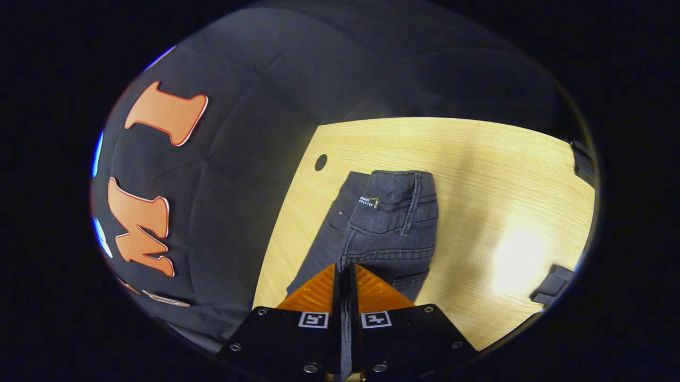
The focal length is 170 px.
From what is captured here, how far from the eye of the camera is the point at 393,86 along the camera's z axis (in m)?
0.448

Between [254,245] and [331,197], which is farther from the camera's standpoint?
[254,245]

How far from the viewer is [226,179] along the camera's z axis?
1.339 feet

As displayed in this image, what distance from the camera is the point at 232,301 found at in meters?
0.537

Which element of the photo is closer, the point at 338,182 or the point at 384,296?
the point at 384,296

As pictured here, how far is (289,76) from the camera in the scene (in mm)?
385

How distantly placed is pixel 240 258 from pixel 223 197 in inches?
10.93

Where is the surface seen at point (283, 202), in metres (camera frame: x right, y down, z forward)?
(-0.194, 0.028, 0.555)

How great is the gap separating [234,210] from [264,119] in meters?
0.325

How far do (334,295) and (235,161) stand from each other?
0.474 metres

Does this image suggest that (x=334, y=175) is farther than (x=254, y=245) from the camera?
No

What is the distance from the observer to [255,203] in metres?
0.498

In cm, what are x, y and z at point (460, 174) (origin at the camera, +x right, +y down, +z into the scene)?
(14.0, -2.7, 16.4)

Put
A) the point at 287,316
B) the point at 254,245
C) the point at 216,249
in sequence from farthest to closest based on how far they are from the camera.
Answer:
the point at 254,245 → the point at 216,249 → the point at 287,316

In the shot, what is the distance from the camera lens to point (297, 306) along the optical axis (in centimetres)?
7.0

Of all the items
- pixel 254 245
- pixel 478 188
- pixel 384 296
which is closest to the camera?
pixel 384 296

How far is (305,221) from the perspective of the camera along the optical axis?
39.2 cm

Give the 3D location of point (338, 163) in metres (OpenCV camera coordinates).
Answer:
(-0.007, -0.078, 0.360)

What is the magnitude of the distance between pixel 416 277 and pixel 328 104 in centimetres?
59.7

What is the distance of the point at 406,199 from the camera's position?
0.561ft

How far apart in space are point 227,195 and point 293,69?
48.8 cm

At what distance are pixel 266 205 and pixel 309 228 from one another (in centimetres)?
24.1

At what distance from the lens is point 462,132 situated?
0.169 meters
